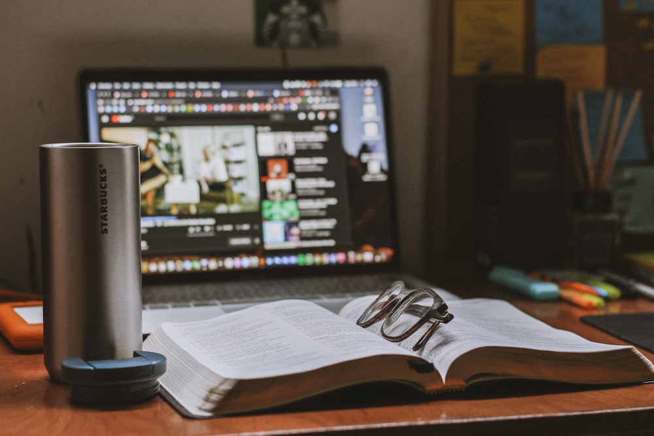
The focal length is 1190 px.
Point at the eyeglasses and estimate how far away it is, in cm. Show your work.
Position in the image: (406, 312)
Endpoints: (359, 316), (453, 315)
Apparent span = sqrt((453 - 359)**2 + (316 - 315)**2) = 94 px
Actual span ~ 7.2 cm
Depth = focal length * actual span / apparent span = 1190 * 7.2 / 94 = 91.1 cm
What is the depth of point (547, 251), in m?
1.220
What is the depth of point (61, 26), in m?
1.185
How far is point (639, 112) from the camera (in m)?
1.340
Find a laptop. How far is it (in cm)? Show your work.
Position in the image: (254, 182)
Endpoints: (84, 127), (395, 232)
Apparent span = sqrt((395 - 84)**2 + (232 - 127)**2) = 328 px
Actual span ~ 32.2 cm
Depth = focal length * actual span / apparent span = 1190 * 32.2 / 328 = 116.8 cm
